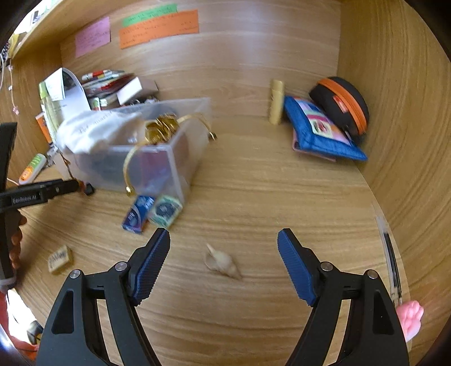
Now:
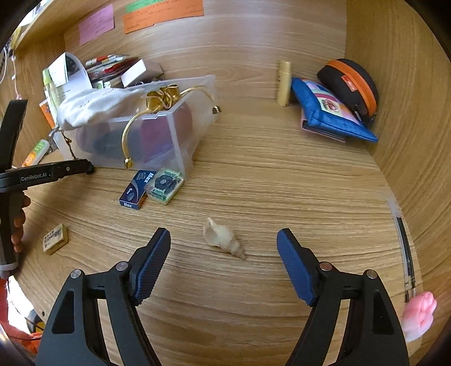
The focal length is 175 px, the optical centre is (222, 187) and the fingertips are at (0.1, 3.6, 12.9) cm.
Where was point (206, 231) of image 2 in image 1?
[206, 257]
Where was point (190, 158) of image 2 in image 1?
[188, 184]
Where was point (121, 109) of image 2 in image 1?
[120, 135]
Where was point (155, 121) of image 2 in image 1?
[155, 153]
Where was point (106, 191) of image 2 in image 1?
[107, 215]
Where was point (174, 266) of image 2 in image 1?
[178, 287]
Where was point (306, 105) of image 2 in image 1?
[298, 128]
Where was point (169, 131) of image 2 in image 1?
[168, 162]
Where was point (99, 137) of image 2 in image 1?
[98, 159]
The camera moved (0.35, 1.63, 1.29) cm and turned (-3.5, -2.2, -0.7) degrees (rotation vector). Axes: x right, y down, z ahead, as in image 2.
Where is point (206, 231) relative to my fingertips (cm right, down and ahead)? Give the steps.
Same point in image 1: (206, 257)
Lens distortion: too large to triangulate
Estimated depth ~ 13.4 cm
Right of the camera ~ -1.3 cm
Down from the camera ~ 3.5 cm
Offset = (right, down, depth) - fingertips = (-1.3, 3.5, 13.4) - (0.1, 3.6, 12.9) = (-1.4, -0.1, 0.5) cm
Between the fingers? yes
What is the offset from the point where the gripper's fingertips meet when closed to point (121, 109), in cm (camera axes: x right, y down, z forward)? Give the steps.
Same point in image 1: (120, 135)
Lens distortion: too large to triangulate
Estimated depth ~ 16.1 cm
Right of the camera ~ -11.6 cm
Down from the camera ~ -8.9 cm
Offset = (right, down, depth) - fingertips = (-11.6, -8.9, 16.1) - (0.1, 3.6, 12.9) = (-11.7, -12.5, 3.2) cm
Between the fingers? no
